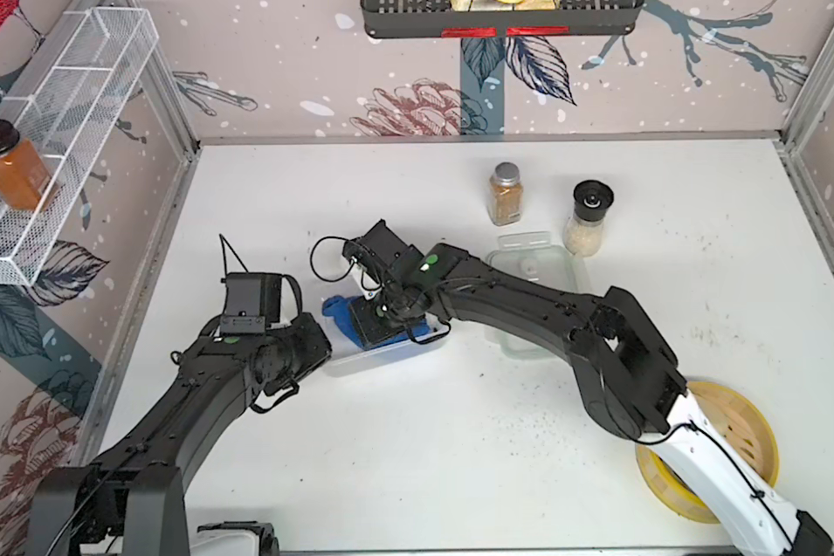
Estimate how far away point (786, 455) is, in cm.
84.8
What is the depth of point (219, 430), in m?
0.570
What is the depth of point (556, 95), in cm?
122.9
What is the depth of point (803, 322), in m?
0.983
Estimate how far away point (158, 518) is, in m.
0.424
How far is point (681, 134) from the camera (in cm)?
126.7
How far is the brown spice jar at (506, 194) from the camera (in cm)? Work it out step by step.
Edge pixels: (506, 162), (506, 227)
True span ≈ 11.1 cm
Span in pixels = 227 - 162 = 65 px
Focal length ≈ 630 px
Distance from the camera = focal length × true span / span in pixels = 630 × 11.1 / 65 = 107.6 cm
